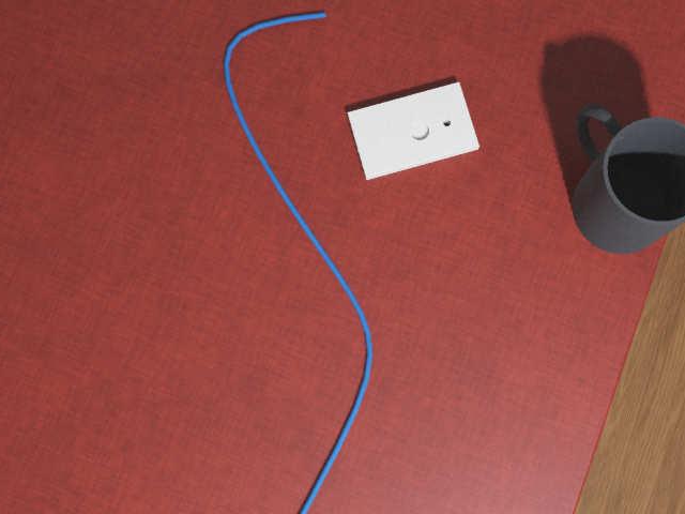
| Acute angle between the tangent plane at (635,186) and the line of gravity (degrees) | 90° |
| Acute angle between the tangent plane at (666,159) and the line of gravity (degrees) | 0° |
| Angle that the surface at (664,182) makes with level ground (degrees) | 89° |
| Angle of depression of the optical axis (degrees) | 79° |
